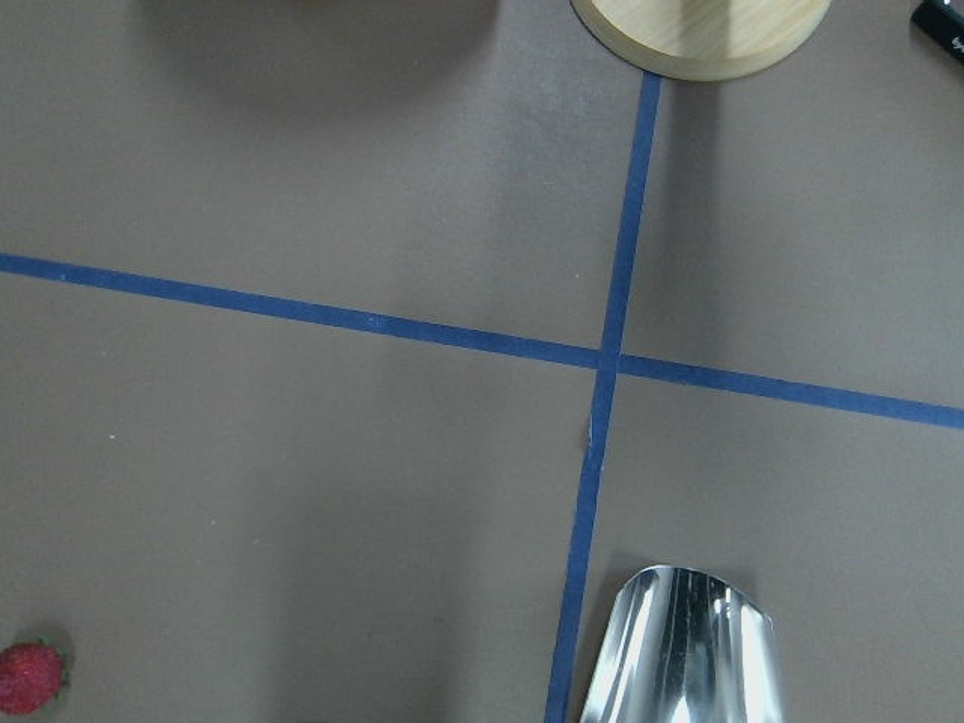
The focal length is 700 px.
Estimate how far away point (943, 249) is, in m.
0.354
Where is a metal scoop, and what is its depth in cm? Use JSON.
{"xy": [686, 648], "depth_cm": 31.8}
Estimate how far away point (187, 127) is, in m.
0.373
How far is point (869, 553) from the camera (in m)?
0.335
